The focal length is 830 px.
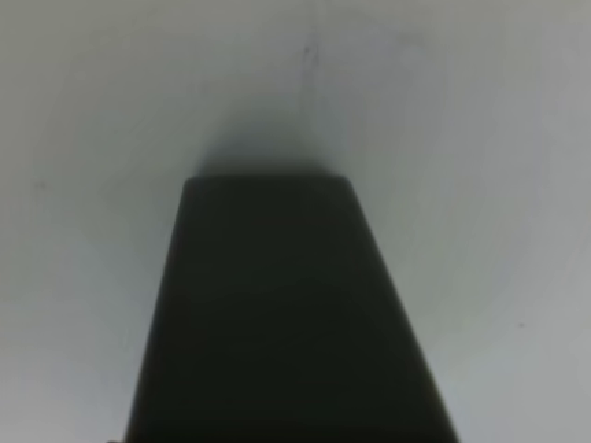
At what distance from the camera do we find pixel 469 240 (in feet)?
0.602

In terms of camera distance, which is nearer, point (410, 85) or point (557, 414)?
point (410, 85)

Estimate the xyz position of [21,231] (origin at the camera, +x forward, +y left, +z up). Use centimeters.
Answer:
(17.4, 5.8, -0.2)

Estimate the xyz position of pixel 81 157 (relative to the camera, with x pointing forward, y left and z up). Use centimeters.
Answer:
(16.9, 4.4, 1.3)

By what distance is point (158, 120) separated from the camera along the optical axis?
167 millimetres

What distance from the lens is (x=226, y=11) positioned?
0.528ft

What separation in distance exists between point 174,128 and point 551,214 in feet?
0.270

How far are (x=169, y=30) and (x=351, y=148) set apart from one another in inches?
1.71

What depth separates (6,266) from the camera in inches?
6.94

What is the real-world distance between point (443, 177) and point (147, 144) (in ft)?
0.203

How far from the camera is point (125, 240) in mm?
176

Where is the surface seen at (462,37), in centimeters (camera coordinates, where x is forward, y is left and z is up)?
(16.7, -3.2, 3.6)

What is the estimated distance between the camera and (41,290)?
17.9cm

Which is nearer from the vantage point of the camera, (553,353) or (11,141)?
(11,141)

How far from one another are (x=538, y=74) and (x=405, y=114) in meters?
0.027

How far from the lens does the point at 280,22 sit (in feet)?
0.533

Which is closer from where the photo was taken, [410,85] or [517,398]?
[410,85]

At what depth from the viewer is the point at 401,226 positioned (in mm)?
181

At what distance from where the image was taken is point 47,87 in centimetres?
16.3

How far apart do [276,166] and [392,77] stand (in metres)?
0.029
